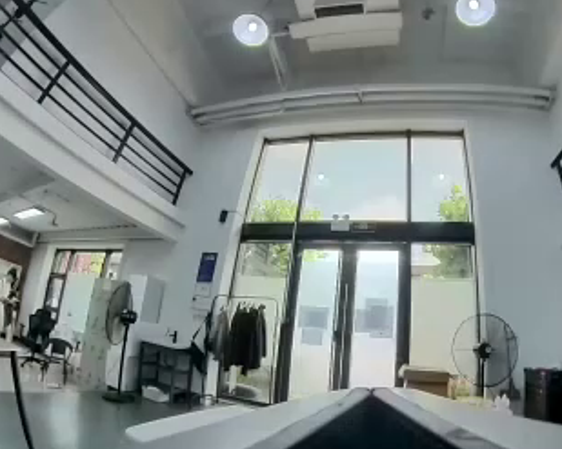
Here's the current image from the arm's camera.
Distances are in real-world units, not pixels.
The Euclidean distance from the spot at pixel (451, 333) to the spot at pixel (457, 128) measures 3.10 m.
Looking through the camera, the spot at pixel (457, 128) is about 3.58 m away.
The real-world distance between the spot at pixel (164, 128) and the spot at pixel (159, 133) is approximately 0.16 m.
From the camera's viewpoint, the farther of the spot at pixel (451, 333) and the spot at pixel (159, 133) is the spot at pixel (159, 133).
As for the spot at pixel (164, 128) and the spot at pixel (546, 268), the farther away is the spot at pixel (164, 128).
